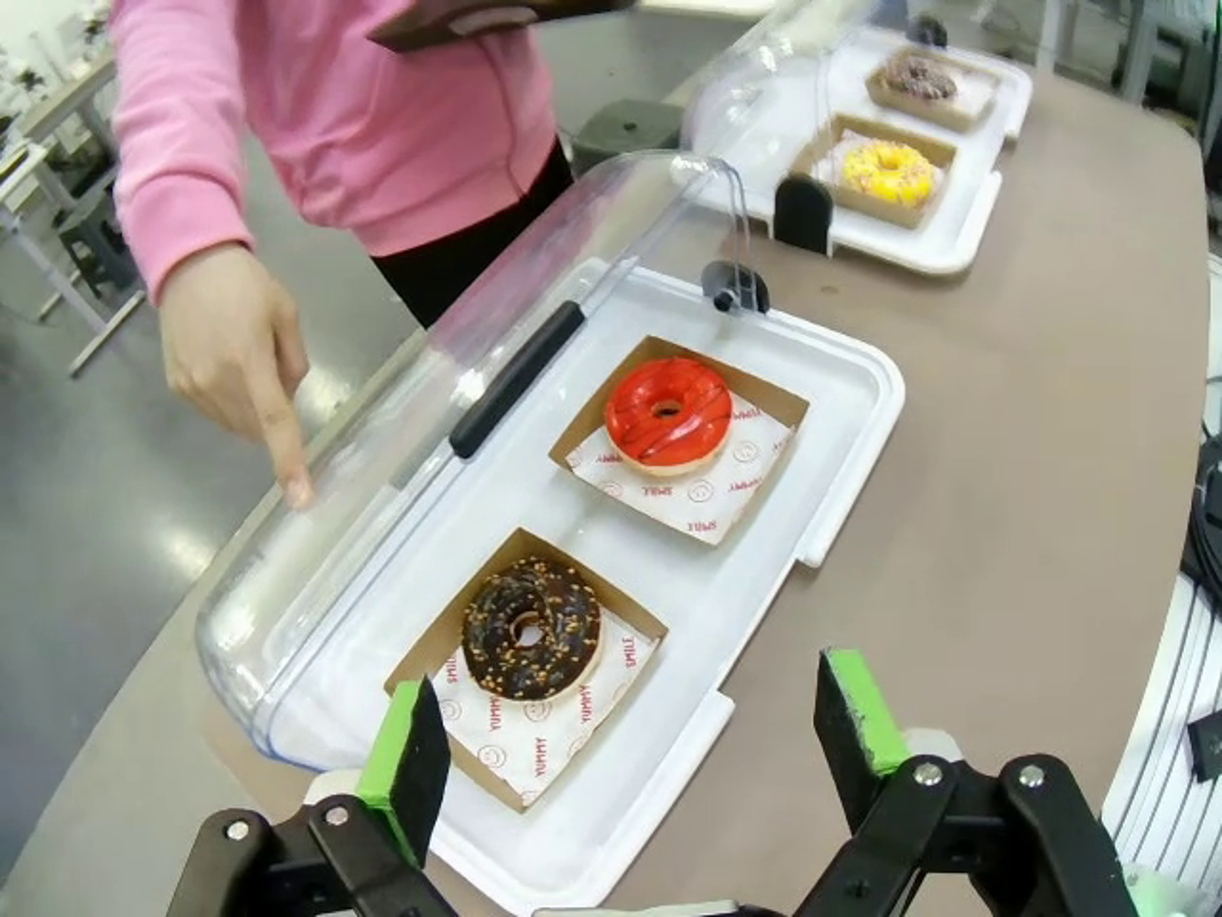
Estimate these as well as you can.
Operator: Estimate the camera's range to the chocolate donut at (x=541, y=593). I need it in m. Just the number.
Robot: 0.428
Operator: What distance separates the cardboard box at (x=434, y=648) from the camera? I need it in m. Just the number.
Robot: 0.442
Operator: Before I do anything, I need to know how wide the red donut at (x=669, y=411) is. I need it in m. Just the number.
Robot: 0.088
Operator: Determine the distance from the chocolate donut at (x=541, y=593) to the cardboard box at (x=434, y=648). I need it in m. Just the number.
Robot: 0.087
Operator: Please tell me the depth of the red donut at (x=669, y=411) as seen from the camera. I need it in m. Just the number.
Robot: 0.491
